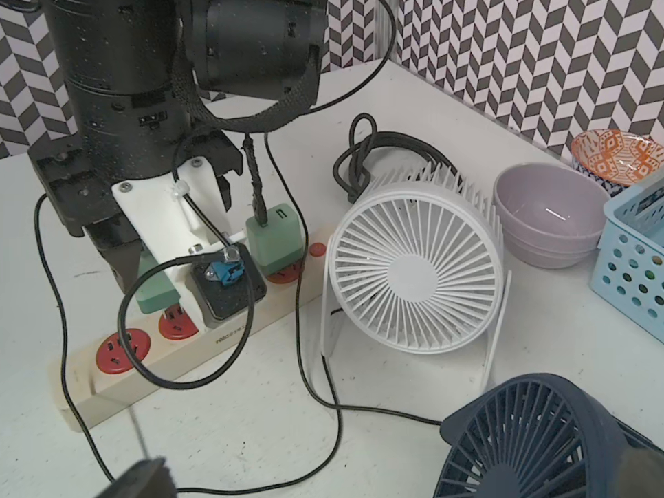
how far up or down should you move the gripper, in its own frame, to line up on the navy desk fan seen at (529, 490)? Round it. down by 11cm
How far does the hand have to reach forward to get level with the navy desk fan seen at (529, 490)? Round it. 7cm
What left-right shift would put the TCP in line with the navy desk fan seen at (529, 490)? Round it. right by 7cm
